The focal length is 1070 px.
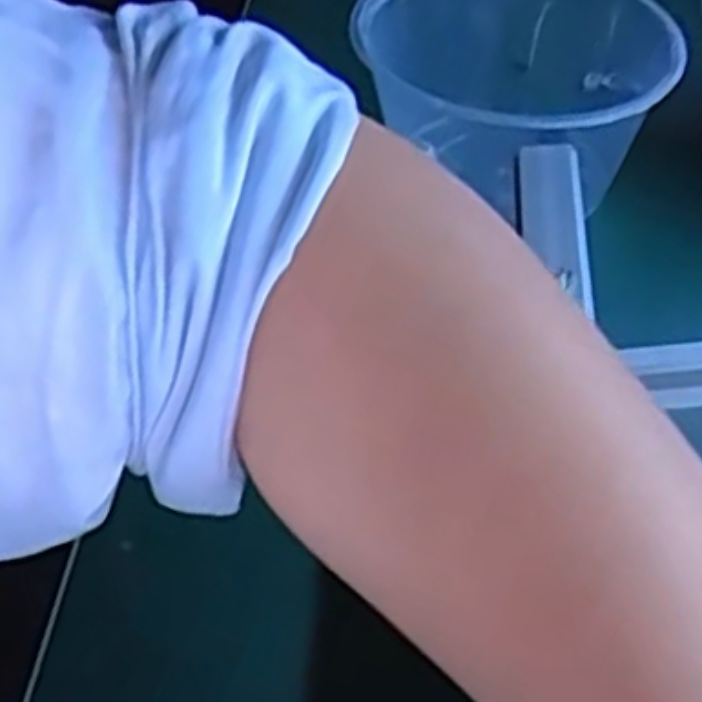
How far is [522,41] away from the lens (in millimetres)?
581

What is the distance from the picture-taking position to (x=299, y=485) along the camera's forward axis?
21.4 centimetres

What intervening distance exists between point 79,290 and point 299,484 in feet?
0.178

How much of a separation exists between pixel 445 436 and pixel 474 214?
5.5 cm

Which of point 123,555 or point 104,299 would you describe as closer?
point 104,299

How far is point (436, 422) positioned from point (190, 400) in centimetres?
5.5

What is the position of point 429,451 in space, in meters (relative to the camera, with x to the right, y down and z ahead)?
(0.014, 0.019, 0.196)

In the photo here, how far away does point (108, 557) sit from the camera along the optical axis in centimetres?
37.8

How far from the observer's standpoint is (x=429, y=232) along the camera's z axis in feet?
0.740

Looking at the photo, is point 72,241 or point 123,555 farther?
point 123,555

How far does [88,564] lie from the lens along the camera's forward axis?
0.380 metres

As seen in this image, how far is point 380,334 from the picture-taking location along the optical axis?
0.693 feet

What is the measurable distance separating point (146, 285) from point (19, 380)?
0.030 m

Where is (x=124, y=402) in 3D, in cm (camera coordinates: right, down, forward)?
(-4.5, 1.1, 22.2)

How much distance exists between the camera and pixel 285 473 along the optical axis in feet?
0.713

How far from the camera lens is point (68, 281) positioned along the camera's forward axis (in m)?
0.203

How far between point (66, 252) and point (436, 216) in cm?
7.4

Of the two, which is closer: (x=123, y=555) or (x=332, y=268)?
(x=332, y=268)

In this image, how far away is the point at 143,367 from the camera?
0.220 metres

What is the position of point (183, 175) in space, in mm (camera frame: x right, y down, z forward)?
(-30, -31, 208)

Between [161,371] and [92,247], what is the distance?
0.030 metres
